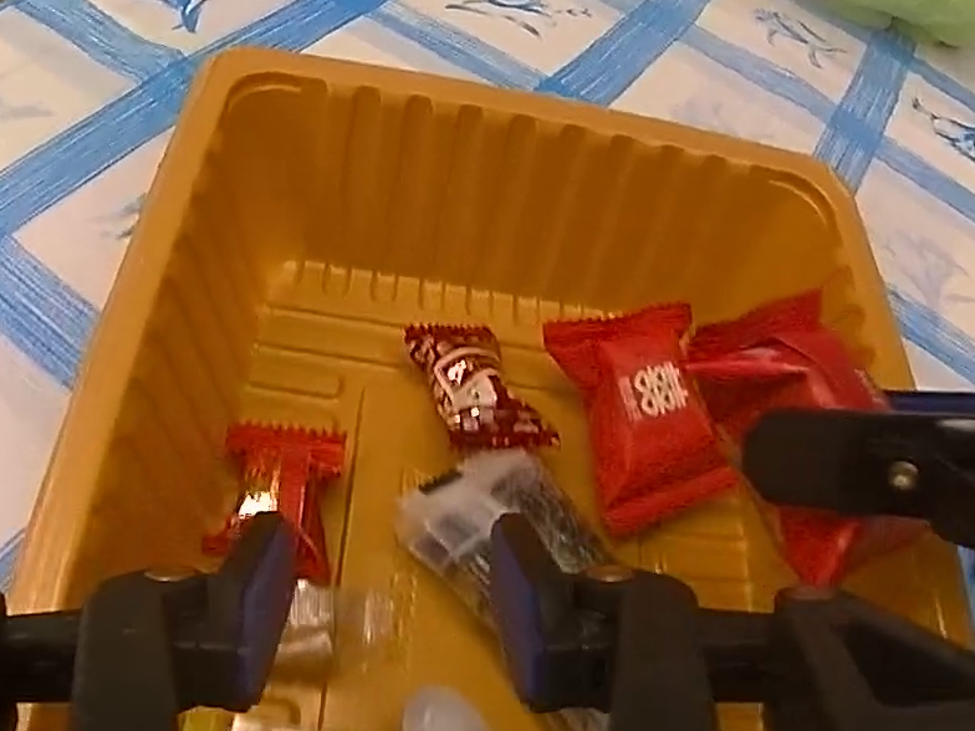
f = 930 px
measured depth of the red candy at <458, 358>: 0.27 m
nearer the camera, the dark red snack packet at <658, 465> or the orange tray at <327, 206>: the dark red snack packet
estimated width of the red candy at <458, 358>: 0.02 m
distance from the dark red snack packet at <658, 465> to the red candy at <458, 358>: 0.07 m
